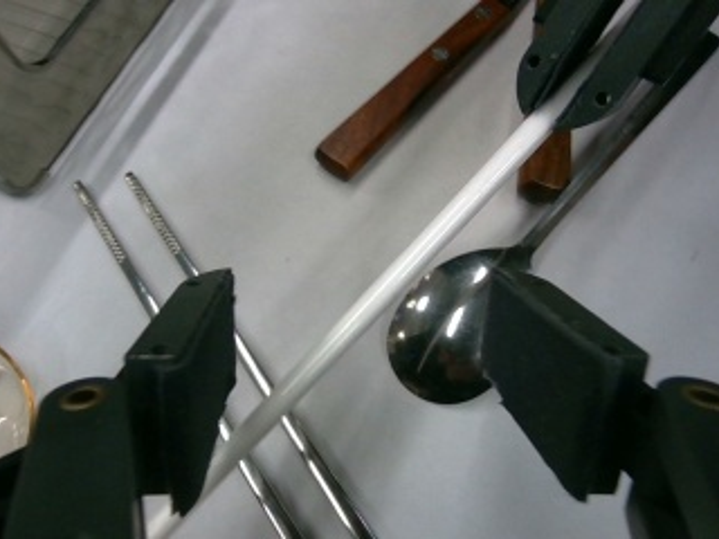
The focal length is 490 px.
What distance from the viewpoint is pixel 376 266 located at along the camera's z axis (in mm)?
165

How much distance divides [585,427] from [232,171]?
14.6 cm

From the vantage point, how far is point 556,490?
0.463ft

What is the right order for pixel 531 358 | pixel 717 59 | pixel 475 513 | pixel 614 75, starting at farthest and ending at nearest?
pixel 717 59
pixel 475 513
pixel 614 75
pixel 531 358

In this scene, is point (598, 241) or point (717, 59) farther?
point (717, 59)

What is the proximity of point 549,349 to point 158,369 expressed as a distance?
59mm

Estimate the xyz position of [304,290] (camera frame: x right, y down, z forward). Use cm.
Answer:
(-1.9, 0.7, 16.2)

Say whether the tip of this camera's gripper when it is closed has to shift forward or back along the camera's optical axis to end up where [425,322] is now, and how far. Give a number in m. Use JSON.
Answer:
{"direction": "forward", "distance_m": 0.035}

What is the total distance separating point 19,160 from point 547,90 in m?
0.170

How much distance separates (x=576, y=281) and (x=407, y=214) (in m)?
0.059

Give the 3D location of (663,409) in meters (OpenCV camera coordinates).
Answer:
(0.037, 0.017, 0.062)

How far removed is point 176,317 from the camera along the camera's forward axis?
0.077 metres

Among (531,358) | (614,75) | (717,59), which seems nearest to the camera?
(531,358)

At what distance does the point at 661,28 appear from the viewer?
0.104 meters

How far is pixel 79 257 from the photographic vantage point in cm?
16.6

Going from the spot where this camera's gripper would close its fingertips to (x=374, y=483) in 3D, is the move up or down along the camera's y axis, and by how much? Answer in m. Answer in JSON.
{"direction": "down", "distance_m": 0.054}

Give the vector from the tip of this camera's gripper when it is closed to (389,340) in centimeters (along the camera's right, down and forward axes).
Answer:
(0.9, 1.4, 4.0)

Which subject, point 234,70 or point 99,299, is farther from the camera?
point 234,70

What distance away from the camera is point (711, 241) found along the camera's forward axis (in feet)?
0.551

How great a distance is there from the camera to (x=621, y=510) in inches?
5.42

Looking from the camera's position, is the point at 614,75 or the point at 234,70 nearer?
the point at 614,75

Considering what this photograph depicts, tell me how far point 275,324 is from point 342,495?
5.5cm

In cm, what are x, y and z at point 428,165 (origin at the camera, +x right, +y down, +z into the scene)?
(2.4, -3.8, 17.9)

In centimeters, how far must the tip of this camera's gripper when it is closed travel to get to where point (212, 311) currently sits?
4.1

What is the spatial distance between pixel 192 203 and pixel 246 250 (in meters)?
0.029

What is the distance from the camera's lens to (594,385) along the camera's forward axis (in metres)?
0.068

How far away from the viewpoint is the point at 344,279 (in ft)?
0.535
